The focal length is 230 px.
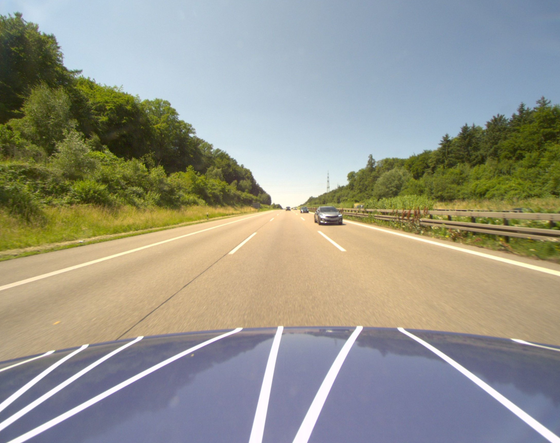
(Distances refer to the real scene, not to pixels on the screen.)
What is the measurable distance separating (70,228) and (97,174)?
10.7 metres

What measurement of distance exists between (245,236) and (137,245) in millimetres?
5266

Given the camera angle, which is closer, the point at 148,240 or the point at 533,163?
the point at 148,240

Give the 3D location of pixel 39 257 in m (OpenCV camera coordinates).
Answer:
(-8.95, 1.32, 8.79)

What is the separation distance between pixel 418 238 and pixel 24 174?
24.7 metres

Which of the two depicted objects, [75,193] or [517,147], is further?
[517,147]

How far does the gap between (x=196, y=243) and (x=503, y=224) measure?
12477 millimetres

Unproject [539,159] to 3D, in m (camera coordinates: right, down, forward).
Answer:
(46.51, -11.03, 41.18)

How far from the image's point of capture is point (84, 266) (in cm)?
722

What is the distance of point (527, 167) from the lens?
40997 millimetres

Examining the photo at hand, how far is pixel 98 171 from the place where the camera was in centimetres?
1969

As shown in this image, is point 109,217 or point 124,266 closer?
point 124,266

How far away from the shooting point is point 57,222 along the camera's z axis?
1359cm

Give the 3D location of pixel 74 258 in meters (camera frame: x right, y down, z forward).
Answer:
(-7.32, 1.30, 8.40)

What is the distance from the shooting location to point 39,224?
12431mm

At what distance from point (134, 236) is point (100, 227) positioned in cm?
331

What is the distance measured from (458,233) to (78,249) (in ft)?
51.4

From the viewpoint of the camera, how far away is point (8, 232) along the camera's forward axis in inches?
434

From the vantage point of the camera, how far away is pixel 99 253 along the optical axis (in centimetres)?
929

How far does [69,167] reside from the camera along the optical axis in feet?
60.6

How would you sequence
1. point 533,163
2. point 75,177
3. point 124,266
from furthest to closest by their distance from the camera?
point 533,163, point 75,177, point 124,266

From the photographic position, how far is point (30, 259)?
848 centimetres

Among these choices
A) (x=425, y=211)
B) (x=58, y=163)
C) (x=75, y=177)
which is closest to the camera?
(x=425, y=211)
